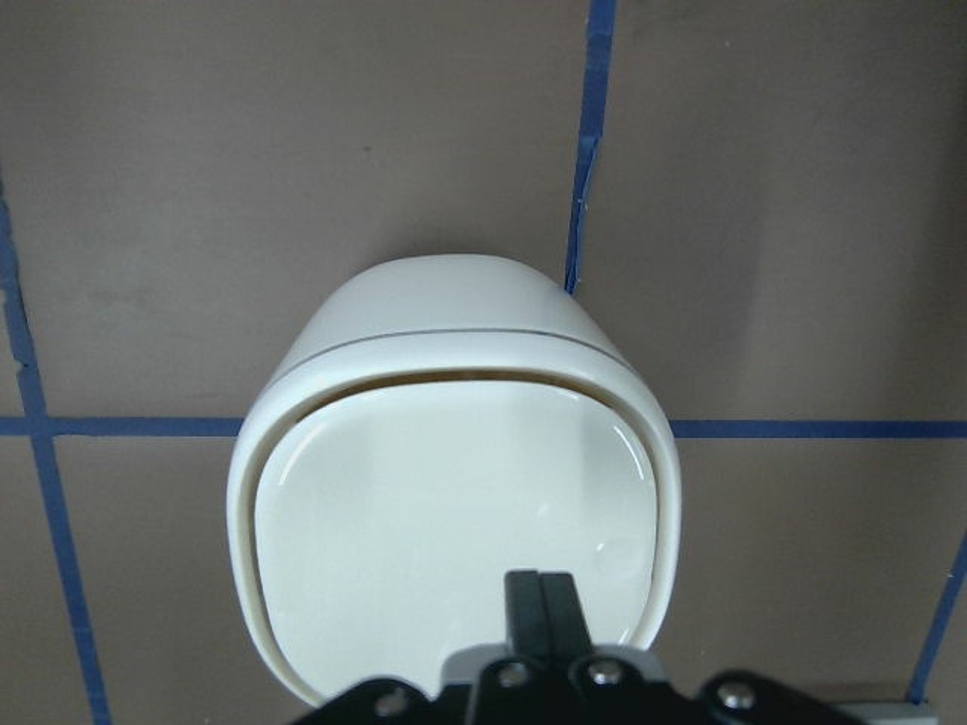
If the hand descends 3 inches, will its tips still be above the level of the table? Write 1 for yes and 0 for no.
1
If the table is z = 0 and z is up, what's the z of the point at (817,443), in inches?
0.0 inches
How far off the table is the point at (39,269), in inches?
0.0 inches
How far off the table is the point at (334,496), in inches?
5.5 inches
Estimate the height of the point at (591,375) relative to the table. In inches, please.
5.3 inches
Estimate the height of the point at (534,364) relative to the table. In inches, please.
5.3 inches
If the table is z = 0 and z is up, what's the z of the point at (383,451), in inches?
5.4 inches
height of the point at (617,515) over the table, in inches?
5.4 inches
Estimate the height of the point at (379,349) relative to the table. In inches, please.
5.0 inches
